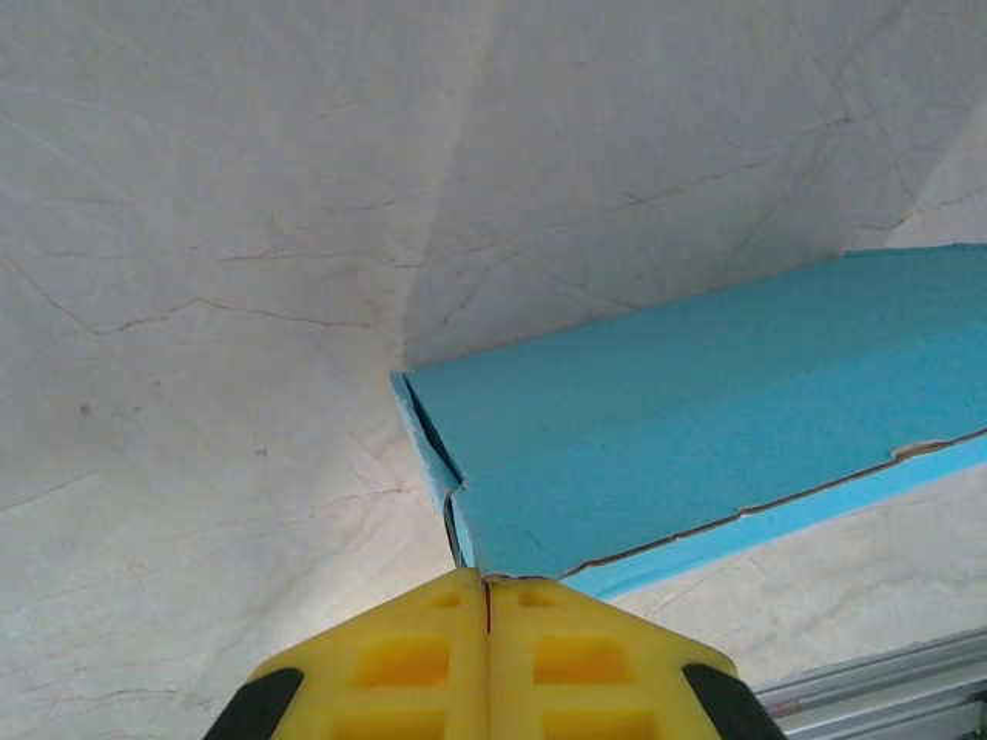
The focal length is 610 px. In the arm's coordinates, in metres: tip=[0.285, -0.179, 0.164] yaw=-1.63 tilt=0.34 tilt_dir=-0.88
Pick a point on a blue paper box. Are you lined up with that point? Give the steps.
Blue paper box: pixel (577, 497)
Going straight down, the gripper lands at: (389, 386)
Gap right in the picture ≈ 0.020 m
Gap up in the picture ≈ 0.009 m (as if seen from straight overhead; perspective puts the point's pixel below the landing spot)
Picture right, in the arm's axes = (cos(yaw), sin(yaw)) = (cos(-1.63), sin(-1.63)) = (-0.059, -0.998)
Picture up, in the arm's axes = (-sin(yaw), cos(yaw)) = (0.998, -0.059)
Move = gap right × picture right + gap up × picture up = 0.020 × (-0.059, -0.998) + 0.009 × (0.998, -0.059) = (0.008, -0.020) m
Goal = tip + move = (0.285, -0.179) + (0.008, -0.020) = (0.293, -0.199) m
Distance to move = √(0.008² + (-0.020)²) = 0.022 m
Lined up (within 0.02 m)? 0.022 ≥ 0.02, so no
